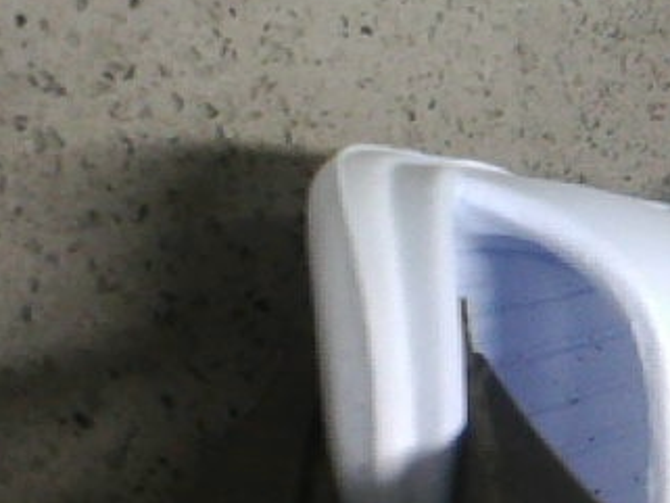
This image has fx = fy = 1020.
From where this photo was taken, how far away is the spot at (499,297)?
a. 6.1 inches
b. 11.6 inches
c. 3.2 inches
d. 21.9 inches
a

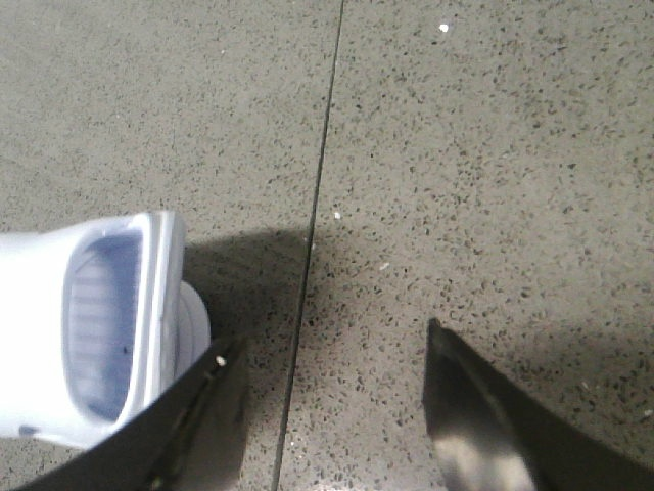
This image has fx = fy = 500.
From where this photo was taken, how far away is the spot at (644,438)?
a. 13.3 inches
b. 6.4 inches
b

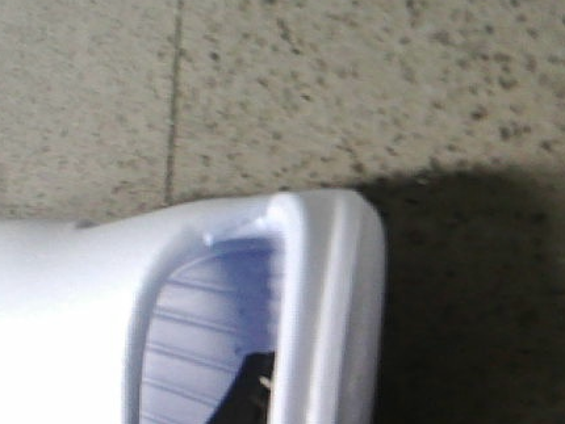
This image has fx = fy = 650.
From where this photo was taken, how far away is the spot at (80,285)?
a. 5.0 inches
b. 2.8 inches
a

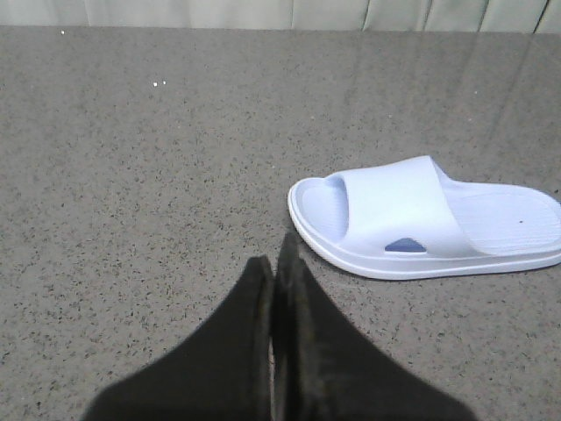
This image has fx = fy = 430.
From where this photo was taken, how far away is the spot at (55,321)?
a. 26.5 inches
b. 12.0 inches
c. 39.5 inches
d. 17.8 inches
b

